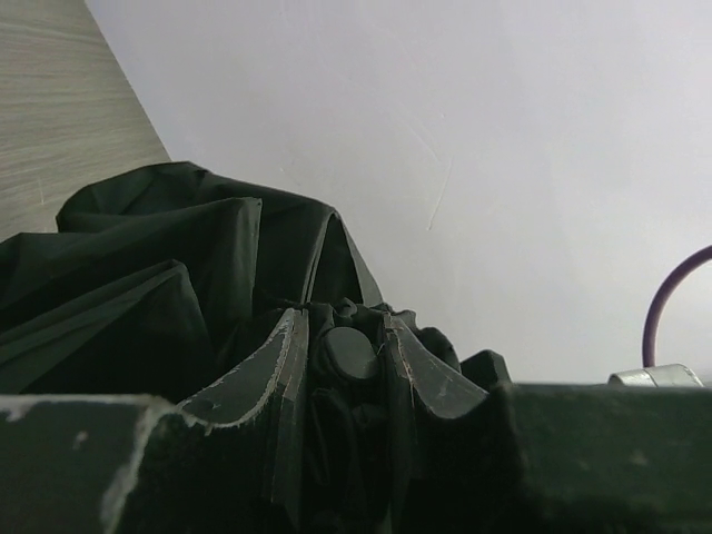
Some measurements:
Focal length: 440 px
Relative to the camera, the point at (642,283) is deeper than the point at (190,361) by 48.7 cm.
The depth gap between the umbrella at pixel (349,355) and the farther point at (75,346) is 4.0 cm.
The distance separating the point at (158,99) and the umbrella at pixel (349,355) is roughly 65.4 cm.
